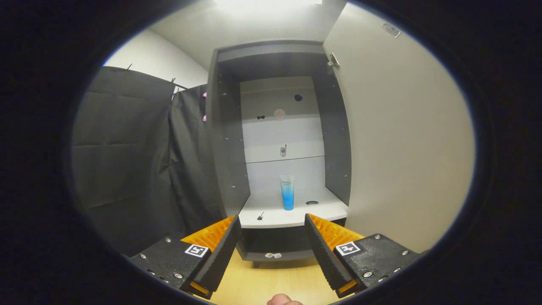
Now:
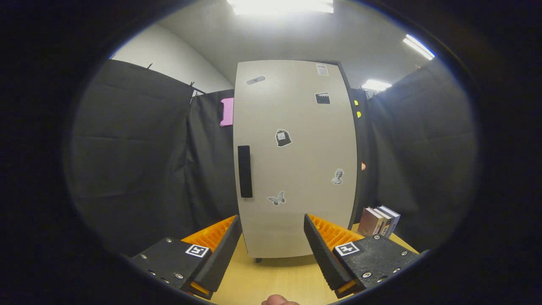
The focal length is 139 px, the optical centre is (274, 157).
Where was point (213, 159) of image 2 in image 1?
[198, 157]
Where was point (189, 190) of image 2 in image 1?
[177, 193]
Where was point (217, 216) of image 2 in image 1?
[208, 218]
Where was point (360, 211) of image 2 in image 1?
hidden
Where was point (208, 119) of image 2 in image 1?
[191, 115]
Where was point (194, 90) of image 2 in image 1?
[175, 86]
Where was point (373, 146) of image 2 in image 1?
hidden
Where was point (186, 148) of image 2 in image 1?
[169, 148]
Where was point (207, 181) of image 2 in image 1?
[194, 182]
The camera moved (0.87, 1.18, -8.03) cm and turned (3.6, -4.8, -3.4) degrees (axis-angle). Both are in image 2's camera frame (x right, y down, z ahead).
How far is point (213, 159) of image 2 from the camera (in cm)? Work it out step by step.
In image 1: (198, 157)
Lens distortion: too large to triangulate
Depth by eye ≈ 100.9 cm
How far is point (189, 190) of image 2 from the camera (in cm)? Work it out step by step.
In image 1: (177, 193)
Lens distortion: too large to triangulate
Depth by eye ≈ 94.6 cm
